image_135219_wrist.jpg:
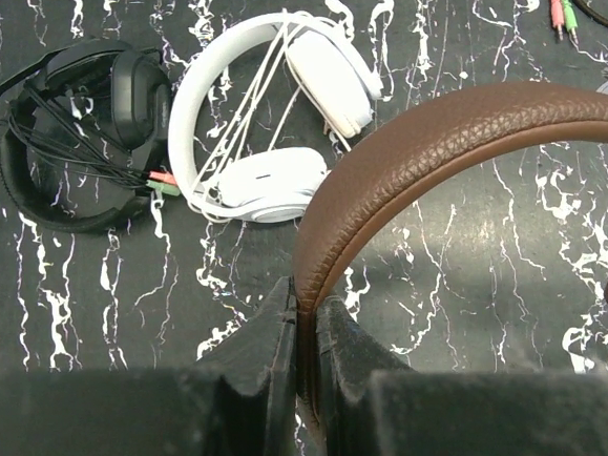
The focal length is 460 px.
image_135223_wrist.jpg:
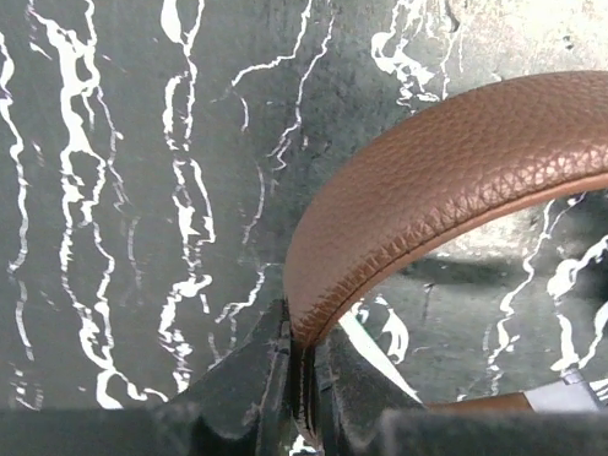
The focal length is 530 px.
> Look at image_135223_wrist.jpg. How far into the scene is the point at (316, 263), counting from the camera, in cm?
approx. 10.9 cm
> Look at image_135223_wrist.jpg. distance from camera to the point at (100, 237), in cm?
approx. 29.5 cm
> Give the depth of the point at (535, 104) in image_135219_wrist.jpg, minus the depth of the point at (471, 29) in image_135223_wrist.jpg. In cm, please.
-13.2 cm
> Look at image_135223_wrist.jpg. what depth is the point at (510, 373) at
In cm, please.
approx. 27.7 cm
